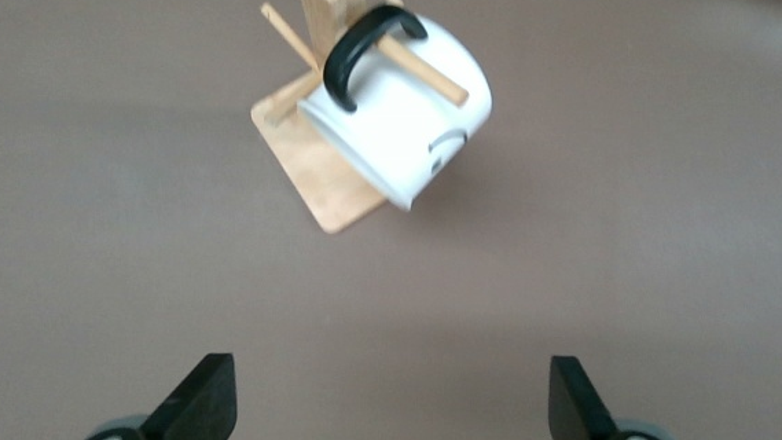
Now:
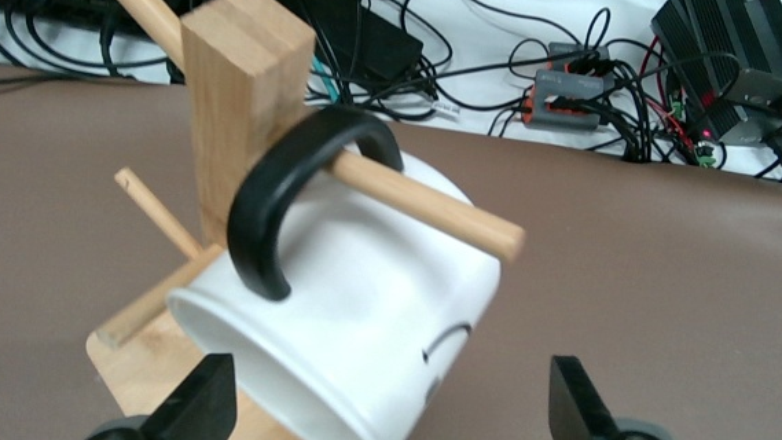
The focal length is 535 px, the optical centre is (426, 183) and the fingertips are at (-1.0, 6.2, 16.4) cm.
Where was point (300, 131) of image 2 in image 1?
[362, 22]
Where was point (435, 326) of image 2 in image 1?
[438, 132]
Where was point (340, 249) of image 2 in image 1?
[384, 85]
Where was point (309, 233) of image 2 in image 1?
[369, 74]
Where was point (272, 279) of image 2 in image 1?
[346, 102]
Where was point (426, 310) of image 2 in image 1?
[433, 122]
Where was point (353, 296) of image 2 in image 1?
[390, 112]
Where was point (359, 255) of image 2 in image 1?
[395, 89]
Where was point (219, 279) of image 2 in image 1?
[321, 97]
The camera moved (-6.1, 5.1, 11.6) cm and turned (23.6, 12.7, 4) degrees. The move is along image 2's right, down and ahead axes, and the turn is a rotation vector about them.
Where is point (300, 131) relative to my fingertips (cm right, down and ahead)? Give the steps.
Match in image 1: (362, 22)
Lens distortion: small
Without the rotation = (362, 22) rotated by (-23.6, -12.7, -4) degrees = (236, 255)
Parallax in y = 255 - 131 = 124 px
Pixels from centre = 255 - 183 = 72 px
Depth = (focal length × move down - pixels from centre × move ahead) / parallax = (535 × 5.1 - 72 × 11.6) / 124 = (2728.5 - 835.2) / 124 = 1893.3 / 124 = 15.3 cm
Right of the camera = (x - centre x) × depth / focal length = (300 - 426) × 15.3 / 535 = -3.6 cm
Down from the camera = (y - centre y) × depth / focal length = (131 - 183) × 15.3 / 535 = -1.5 cm
From the fingertips = (right, down, depth) - fingertips = (-3.6, -1.5, 15.3) - (-1.0, 6.2, 16.4) = (-2.6, -7.7, -1.1) cm
Is that point where the fingertips would close? no
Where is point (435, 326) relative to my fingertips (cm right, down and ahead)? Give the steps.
Match in image 1: (438, 132)
Lens distortion: small
Without the rotation = (438, 132) rotated by (-23.6, -12.7, -4) degrees = (318, 364)
Parallax in x = 318 - 435 = -117 px
Pixels from centre = 318 - 426 = -108 px
Depth = (focal length × move right - pixels from centre × move ahead) / parallax = (535 × (-6.1) - (-108) × 11.6) / (-117) = (-3263.5 - (-1252.8)) / (-117) = -2010.7 / (-117) = 17.2 cm
Right of the camera = (x - centre x) × depth / focal length = (435 - 426) × 17.2 / 535 = 0.3 cm
Down from the camera = (y - centre y) × depth / focal length = (326 - 183) × 17.2 / 535 = 4.6 cm
From the fingertips = (right, down, depth) - fingertips = (0.3, 4.6, 17.2) - (-1.0, 6.2, 16.4) = (1.3, -1.6, 0.8) cm
Is that point where the fingertips would close? maybe
